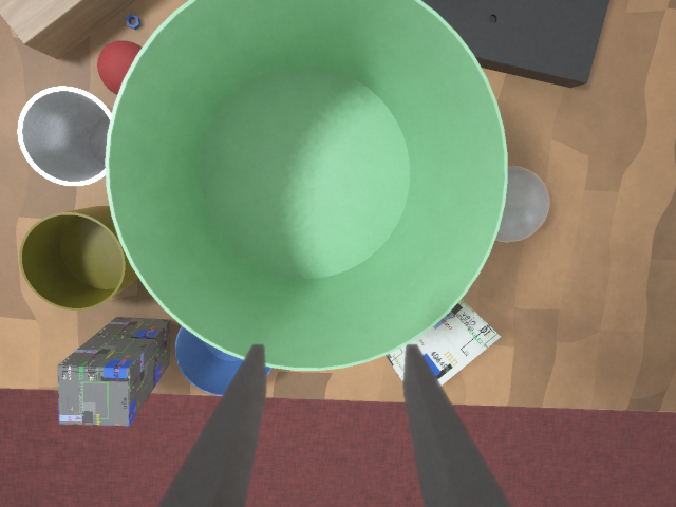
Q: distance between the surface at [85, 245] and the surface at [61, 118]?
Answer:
11.1 cm
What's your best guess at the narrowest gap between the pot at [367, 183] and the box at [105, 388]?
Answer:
8.3 cm
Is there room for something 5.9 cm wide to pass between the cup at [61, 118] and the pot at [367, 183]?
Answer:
no
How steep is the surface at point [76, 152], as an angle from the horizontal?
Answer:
82°
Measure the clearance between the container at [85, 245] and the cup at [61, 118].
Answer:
2.4 cm
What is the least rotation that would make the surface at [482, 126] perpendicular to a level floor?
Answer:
0°
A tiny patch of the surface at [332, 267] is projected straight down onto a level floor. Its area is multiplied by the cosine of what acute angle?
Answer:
0°
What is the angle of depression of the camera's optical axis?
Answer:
78°
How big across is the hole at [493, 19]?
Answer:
0.7 cm
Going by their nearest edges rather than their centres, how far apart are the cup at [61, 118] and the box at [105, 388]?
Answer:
12.3 cm
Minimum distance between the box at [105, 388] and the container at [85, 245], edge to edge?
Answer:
2.6 cm
